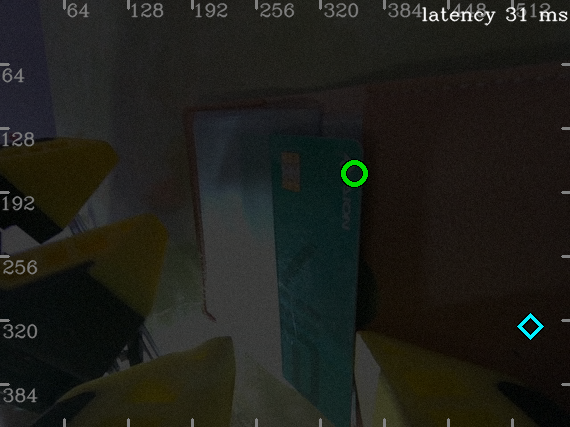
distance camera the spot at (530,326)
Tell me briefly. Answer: About 6.9cm.
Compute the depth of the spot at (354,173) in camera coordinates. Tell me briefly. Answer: Looks like 8.6cm.
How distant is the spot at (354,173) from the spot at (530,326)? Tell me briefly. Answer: I'd say 4.9cm.
